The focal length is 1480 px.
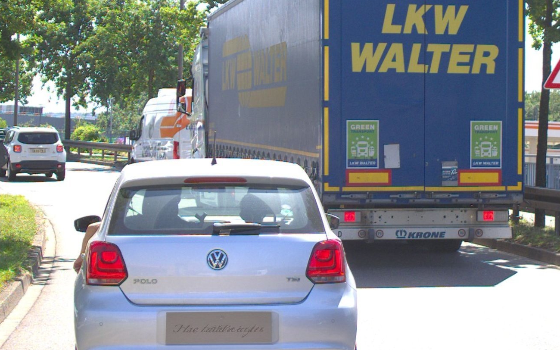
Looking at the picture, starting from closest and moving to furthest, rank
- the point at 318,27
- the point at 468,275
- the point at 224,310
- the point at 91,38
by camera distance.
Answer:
1. the point at 224,310
2. the point at 468,275
3. the point at 318,27
4. the point at 91,38

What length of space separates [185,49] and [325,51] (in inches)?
1532

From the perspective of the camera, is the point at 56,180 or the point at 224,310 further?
the point at 56,180

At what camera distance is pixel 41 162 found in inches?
1806

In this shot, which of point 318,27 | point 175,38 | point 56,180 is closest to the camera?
point 318,27

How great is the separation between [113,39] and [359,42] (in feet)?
137

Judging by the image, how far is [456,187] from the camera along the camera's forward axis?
18.0 meters

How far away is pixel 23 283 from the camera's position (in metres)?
13.4

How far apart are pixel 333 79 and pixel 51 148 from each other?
29.7m

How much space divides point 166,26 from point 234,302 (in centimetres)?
5030

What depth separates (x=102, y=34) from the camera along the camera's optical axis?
6858 cm

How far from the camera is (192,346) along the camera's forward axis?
318 inches

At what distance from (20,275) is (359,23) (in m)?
5.32

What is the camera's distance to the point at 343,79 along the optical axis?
17574 millimetres

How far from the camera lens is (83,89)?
7060 cm

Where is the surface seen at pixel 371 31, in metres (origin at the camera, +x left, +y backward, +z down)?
(-1.11, -17.79, -1.72)

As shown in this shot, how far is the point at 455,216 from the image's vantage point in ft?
60.0

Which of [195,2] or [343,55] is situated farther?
[195,2]

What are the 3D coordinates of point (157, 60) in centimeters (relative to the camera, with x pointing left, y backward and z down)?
(473, -5720, -440)

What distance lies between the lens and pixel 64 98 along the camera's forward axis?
7034cm

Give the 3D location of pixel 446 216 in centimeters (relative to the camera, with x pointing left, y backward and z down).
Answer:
(-206, -1831, 51)

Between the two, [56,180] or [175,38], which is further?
[175,38]

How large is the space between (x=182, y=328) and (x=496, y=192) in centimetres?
1060
